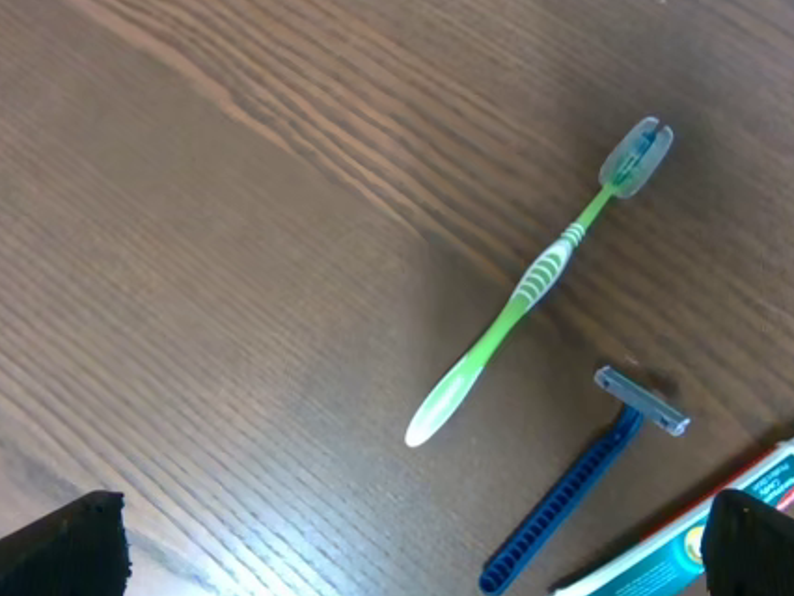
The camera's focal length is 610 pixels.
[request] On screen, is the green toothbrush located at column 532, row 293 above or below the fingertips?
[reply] above
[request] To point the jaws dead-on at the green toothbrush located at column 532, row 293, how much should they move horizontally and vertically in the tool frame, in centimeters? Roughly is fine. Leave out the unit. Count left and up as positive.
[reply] -6, -4
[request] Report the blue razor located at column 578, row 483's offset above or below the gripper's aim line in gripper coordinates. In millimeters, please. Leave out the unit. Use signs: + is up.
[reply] -117
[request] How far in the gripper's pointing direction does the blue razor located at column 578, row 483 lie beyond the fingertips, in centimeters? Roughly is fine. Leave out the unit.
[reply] 14
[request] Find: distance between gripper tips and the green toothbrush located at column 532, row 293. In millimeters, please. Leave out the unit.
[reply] 200
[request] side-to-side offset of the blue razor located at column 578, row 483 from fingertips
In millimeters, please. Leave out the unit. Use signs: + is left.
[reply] -79
